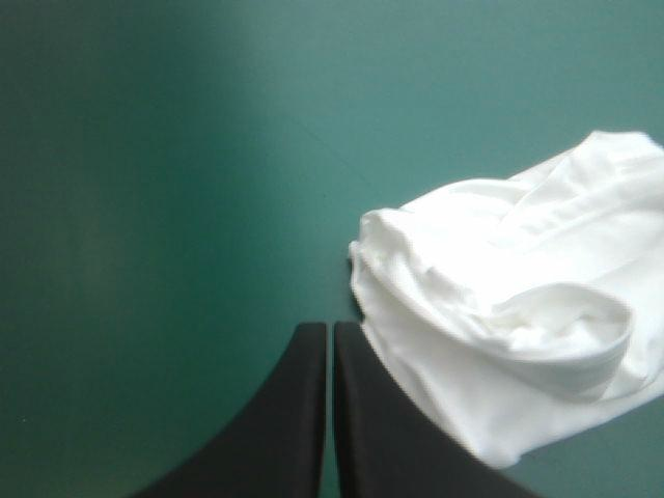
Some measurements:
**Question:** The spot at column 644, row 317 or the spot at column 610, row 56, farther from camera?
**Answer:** the spot at column 610, row 56

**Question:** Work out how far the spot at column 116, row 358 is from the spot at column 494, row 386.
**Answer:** 252 millimetres

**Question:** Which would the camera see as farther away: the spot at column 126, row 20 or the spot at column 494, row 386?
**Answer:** the spot at column 126, row 20

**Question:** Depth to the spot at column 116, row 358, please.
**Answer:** 355 millimetres

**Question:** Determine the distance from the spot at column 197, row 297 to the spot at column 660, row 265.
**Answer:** 324 millimetres

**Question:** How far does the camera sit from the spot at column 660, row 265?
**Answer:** 356 millimetres

